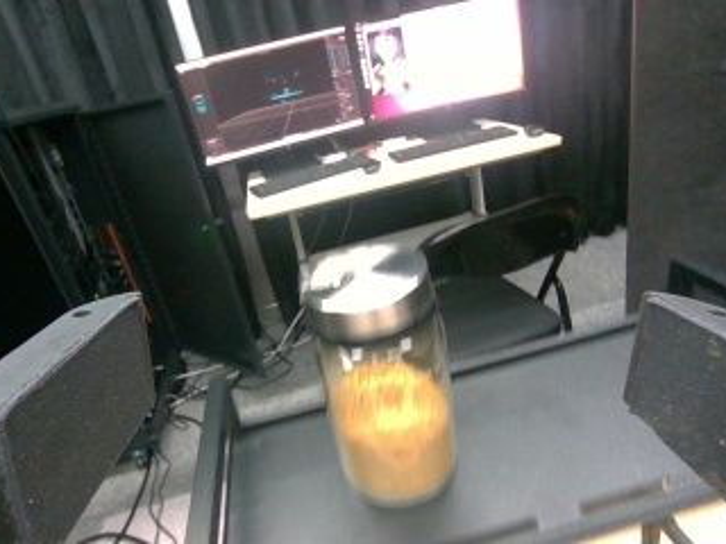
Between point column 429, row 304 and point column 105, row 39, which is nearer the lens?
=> Point column 429, row 304.
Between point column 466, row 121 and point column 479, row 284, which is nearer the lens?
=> Point column 479, row 284.
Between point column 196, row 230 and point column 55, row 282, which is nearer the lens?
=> Point column 55, row 282.
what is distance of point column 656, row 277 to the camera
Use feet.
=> 4.5 ft.
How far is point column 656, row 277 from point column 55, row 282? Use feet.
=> 5.2 ft.
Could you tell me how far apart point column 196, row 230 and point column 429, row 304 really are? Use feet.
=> 5.0 ft.
